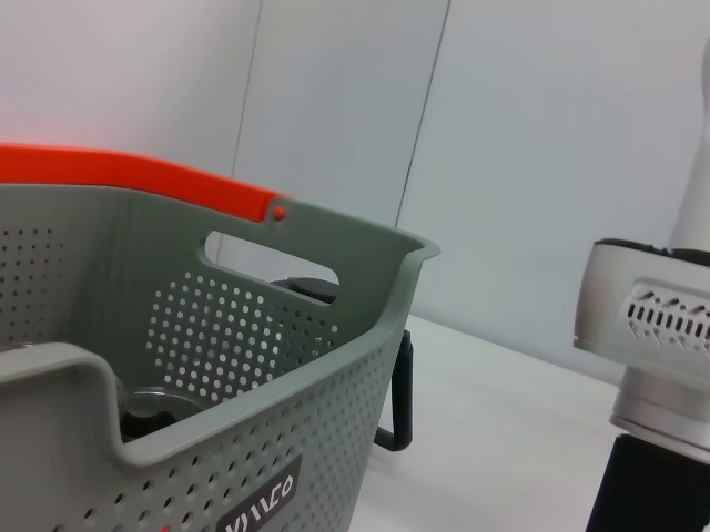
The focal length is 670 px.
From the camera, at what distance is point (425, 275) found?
927mm

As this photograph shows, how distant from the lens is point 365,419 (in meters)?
0.357

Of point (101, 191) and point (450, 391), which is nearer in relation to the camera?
point (101, 191)

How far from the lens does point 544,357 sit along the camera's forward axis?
86.3 cm

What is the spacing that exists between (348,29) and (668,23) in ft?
1.182

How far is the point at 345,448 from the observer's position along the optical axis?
336mm

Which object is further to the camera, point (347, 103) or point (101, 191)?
point (347, 103)

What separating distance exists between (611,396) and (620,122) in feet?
1.044

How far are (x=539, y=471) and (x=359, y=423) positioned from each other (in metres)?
0.271

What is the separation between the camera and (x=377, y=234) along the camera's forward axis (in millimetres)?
418

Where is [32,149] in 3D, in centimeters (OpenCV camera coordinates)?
(-19.1, -7.4, 41.4)

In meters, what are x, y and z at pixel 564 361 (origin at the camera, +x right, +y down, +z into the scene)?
(0.272, 0.116, 0.854)

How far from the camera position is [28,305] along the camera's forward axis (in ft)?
1.444

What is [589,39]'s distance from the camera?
0.801 metres

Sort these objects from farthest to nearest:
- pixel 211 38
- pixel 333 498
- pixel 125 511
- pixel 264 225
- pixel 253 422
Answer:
pixel 211 38
pixel 264 225
pixel 333 498
pixel 253 422
pixel 125 511

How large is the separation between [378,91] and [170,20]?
36.5 cm

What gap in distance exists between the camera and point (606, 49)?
0.794m

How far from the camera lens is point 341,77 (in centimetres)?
72.9

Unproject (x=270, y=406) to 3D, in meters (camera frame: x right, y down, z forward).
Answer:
(-0.026, 0.046, 0.230)

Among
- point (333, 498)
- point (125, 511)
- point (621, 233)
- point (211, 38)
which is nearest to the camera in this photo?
point (125, 511)

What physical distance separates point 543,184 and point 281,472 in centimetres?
66.2

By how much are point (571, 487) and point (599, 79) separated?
0.489 meters

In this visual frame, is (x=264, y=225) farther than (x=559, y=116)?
No
